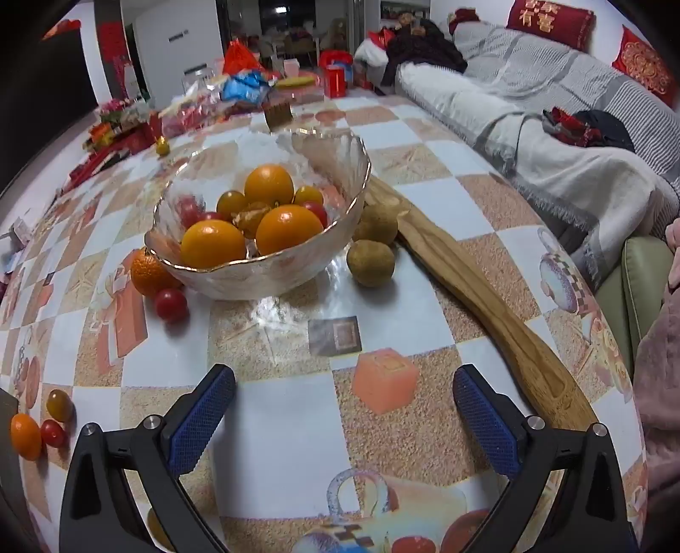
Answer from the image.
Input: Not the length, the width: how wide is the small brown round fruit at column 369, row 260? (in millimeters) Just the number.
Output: 24
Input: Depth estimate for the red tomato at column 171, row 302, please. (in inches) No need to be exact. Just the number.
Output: 5
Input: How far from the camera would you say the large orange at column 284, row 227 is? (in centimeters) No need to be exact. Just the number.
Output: 12
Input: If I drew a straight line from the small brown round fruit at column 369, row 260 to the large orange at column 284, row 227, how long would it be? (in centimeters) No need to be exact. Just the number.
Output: 4
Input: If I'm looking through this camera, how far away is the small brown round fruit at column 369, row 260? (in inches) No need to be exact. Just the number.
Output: 5
